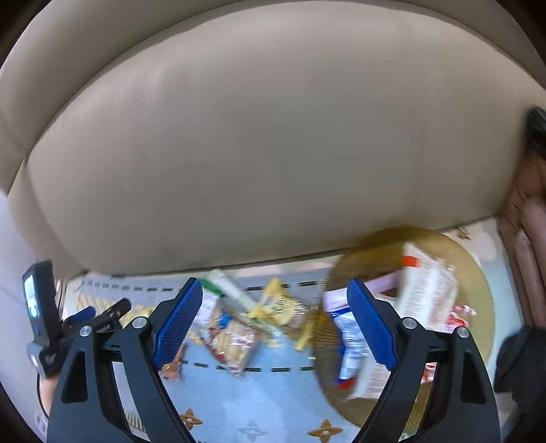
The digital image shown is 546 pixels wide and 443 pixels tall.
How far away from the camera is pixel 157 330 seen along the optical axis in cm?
6.3

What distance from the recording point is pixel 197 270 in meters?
0.377

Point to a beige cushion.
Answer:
(255, 153)

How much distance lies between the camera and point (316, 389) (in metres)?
0.220

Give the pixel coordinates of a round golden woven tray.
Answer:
[478, 290]

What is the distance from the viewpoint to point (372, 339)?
2.92 inches

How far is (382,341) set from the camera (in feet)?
0.213
